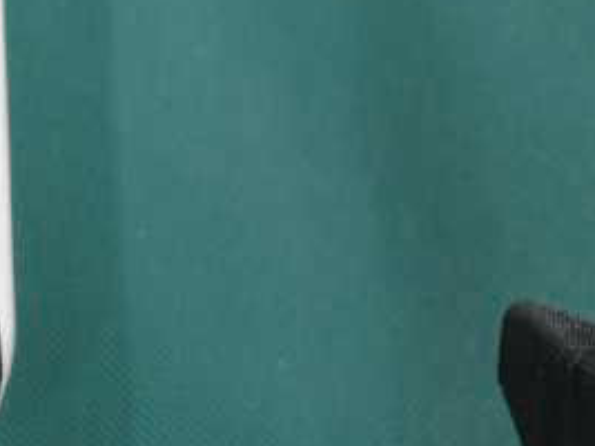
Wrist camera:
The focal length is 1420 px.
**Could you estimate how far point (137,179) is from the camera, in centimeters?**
26.3 cm

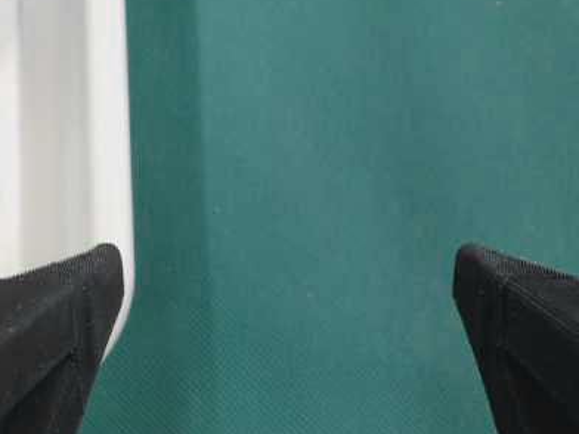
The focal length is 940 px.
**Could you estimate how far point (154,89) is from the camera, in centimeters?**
27.3 cm

